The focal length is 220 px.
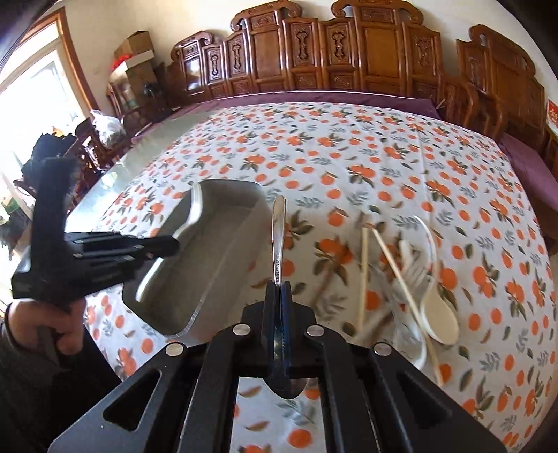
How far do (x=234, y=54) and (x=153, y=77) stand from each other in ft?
3.02

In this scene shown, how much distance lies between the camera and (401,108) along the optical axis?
73.0 centimetres

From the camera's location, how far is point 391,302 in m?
0.19

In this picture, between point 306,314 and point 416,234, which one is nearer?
point 306,314

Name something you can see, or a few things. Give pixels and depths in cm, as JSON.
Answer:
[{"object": "white spoon", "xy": [439, 313], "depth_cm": 16.7}, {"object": "steel utensil", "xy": [278, 229], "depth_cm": 14.7}, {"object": "pale fork", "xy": [413, 275], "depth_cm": 20.4}, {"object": "orange-print tablecloth", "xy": [348, 153], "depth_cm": 36.5}]

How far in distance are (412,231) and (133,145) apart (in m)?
1.91

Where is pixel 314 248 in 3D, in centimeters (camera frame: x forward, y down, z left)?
(25.4, 1.5, -4.4)

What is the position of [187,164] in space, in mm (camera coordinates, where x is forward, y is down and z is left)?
(465, -170, 217)

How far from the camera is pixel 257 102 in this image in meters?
1.03

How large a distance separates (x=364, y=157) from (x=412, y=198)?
0.410 feet

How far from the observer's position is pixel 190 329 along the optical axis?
0.536ft

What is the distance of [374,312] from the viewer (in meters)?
0.19

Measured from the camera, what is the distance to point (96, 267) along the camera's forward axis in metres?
0.11

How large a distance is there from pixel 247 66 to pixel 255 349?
1.60 meters

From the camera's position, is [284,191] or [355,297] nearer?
[355,297]

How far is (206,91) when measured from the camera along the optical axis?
136.6 centimetres

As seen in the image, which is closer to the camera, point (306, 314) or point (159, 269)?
point (306, 314)

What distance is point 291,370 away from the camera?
0.214 feet
